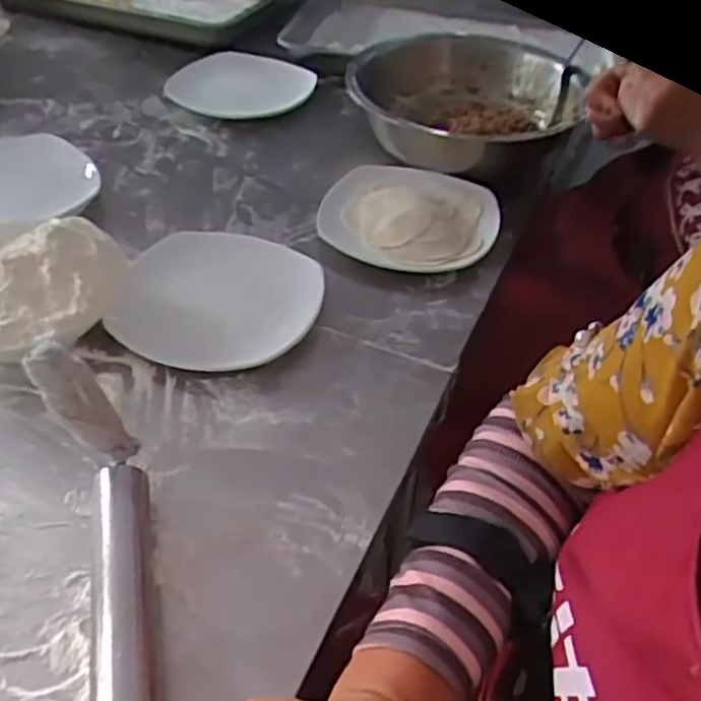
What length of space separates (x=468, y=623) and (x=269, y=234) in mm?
495

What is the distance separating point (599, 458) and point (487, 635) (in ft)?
0.356

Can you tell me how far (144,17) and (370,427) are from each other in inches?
36.14

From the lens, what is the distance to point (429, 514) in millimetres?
416

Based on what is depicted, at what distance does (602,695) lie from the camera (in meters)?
0.302

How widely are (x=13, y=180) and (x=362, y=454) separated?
0.510 metres

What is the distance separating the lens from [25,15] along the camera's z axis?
1161 mm

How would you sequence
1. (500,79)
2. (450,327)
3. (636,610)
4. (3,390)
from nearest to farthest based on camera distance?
1. (636,610)
2. (3,390)
3. (450,327)
4. (500,79)

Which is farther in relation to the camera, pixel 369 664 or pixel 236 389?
pixel 236 389

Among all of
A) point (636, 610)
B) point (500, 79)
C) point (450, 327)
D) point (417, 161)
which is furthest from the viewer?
point (500, 79)

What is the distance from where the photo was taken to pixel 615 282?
2.818 feet

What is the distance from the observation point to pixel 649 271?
0.866m

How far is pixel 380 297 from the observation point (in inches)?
27.15

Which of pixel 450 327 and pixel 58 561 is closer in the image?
pixel 58 561

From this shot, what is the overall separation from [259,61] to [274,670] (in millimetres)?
889

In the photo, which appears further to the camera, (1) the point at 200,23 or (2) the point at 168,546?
(1) the point at 200,23

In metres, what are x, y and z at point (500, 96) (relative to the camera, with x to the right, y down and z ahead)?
(0.197, -0.334, 0.953)

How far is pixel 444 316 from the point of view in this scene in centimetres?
67.8

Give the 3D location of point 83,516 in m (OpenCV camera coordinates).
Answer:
(-0.185, 0.115, 0.504)

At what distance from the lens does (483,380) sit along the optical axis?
2.826 feet

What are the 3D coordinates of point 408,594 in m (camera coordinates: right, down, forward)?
(0.030, 0.127, 0.378)

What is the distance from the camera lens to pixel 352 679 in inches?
13.70

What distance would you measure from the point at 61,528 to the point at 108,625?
11.2 cm
